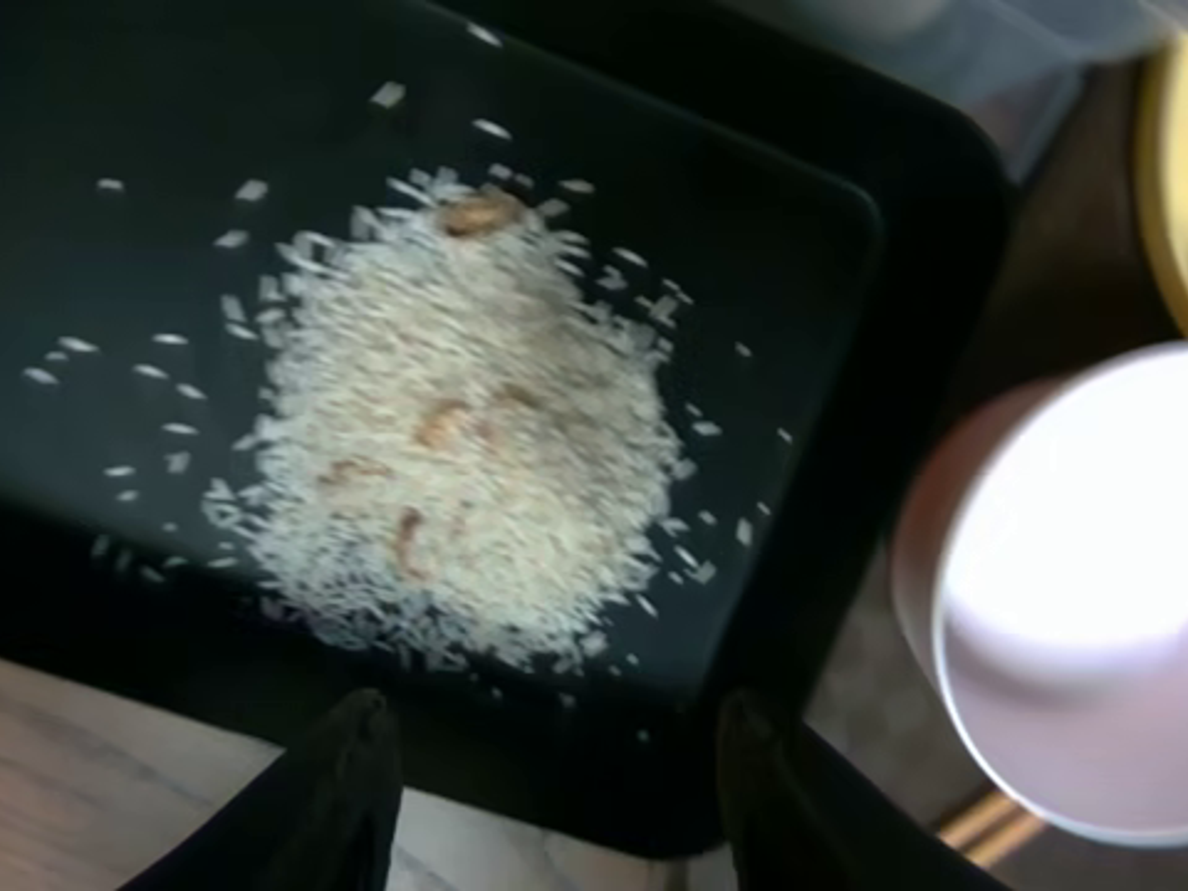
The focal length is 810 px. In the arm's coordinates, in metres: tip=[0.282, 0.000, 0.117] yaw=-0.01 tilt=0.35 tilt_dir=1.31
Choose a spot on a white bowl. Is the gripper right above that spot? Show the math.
White bowl: at (1139, 595)
Where the gripper would land: (508, 520)
Gap right in the image ≈ 0.183 m
Gap up in the image ≈ -0.025 m
Image right, in the arm's axes = (cos(yaw), sin(yaw)) = (cos(-0.01), sin(-0.01)) = (1.000, -0.010)
Image up, in the arm's axes = (-sin(yaw), cos(yaw)) = (0.010, 1.000)
Move = gap right · image right + gap up · image up = 0.183 · (1.000, -0.010) + (-0.025) · (0.010, 1.000) = (0.183, -0.027) m
Goal = tip + move = (0.282, 0.000) + (0.183, -0.027) = (0.465, -0.027) m
Length of the move = √(0.183² + (-0.027)²) = 0.185 m
Lined up (within 0.02 m)? 0.185 ≥ 0.02, so no
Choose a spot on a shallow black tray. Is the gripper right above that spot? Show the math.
Shallow black tray: at (3, 199)
Where the gripper would land: (508, 520)
Gap right in the image ≈ -0.126 m
Gap up in the image ≈ 0.081 m
Image right, in the arm's axes = (cos(yaw), sin(yaw)) = (cos(-0.01), sin(-0.01)) = (1.000, -0.010)
Image up, in the arm's axes = (-sin(yaw), cos(yaw)) = (0.010, 1.000)
Move = gap right · image right + gap up · image up = -0.126 · (1.000, -0.010) + 0.081 · (0.010, 1.000) = (-0.125, 0.082) m
Goal = tip + move = (0.282, 0.000) + (-0.125, 0.082) = (0.157, 0.082) m
Length of the move = √((-0.125)² + 0.082²) = 0.149 m
Lined up (within 0.02 m)? 0.149 ≥ 0.02, so no
